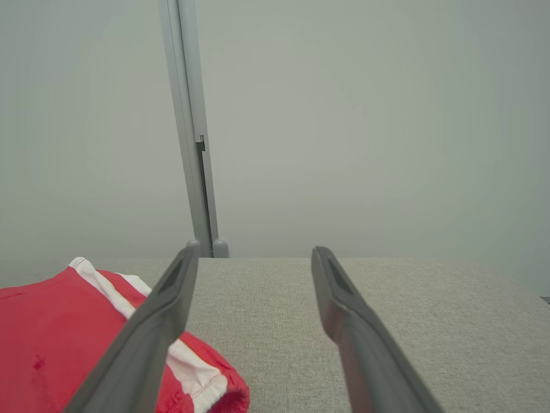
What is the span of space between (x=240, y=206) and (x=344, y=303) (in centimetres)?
63.1

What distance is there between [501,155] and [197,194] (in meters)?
0.684

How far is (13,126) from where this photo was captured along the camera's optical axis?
627mm

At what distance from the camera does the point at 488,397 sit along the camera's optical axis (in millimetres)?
205

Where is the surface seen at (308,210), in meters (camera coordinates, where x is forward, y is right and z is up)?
(0.700, 0.079, -0.012)

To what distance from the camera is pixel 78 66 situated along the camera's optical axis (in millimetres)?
588

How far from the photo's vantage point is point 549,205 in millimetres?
685

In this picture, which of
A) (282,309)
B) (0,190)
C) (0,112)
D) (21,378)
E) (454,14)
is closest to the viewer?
(21,378)

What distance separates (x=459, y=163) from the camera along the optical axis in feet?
2.155

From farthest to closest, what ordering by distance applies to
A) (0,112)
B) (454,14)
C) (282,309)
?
(0,112) → (454,14) → (282,309)

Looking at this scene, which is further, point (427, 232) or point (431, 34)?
point (427, 232)

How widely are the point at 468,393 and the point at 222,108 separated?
0.599 meters

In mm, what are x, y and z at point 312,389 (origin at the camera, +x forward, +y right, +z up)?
(205, 28, -138)

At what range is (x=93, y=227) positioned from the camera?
72.1 centimetres

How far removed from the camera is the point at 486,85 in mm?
602

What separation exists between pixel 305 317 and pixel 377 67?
52.2cm

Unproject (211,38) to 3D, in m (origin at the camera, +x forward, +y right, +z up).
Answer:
(0.574, -0.128, 0.331)

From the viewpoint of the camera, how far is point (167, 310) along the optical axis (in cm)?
7.3

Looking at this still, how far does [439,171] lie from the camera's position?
0.663 m

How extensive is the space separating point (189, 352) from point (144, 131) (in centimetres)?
58.5

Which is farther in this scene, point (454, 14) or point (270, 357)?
point (454, 14)

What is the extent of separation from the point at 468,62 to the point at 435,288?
1.588 ft

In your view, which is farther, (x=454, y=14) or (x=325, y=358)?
(x=454, y=14)
